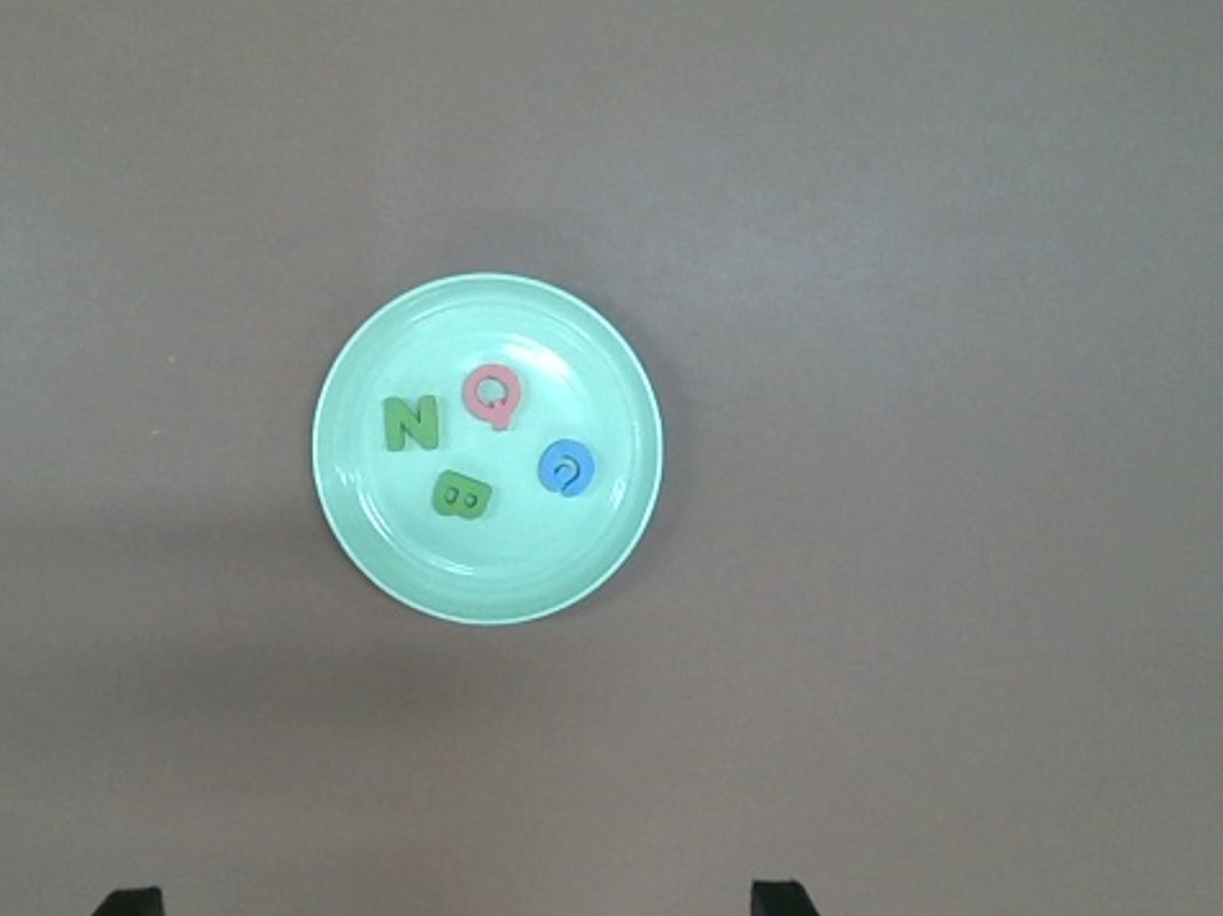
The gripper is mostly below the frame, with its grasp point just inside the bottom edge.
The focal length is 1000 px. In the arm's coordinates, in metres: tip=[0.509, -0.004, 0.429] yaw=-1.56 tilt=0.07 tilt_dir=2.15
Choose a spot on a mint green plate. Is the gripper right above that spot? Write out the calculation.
Mint green plate: at (485, 422)
Where the gripper would land: (540, 530)
Offset right in the image ≈ -0.031 m
Offset up in the image ≈ 0.063 m
Image right, in the arm's axes = (cos(yaw), sin(yaw)) = (cos(-1.56), sin(-1.56)) = (0.011, -1.000)
Image up, in the arm's axes = (-sin(yaw), cos(yaw)) = (1.000, 0.011)
Move = offset right × image right + offset up × image up = -0.031 × (0.011, -1.000) + 0.063 × (1.000, 0.011) = (0.063, 0.032) m
New position = tip + move = (0.509, -0.004) + (0.063, 0.032) = (0.572, 0.028) m
Length of the move = √(0.063² + 0.032²) = 0.071 m
Lined up (within 0.02 m)? 0.071 ≥ 0.02, so no
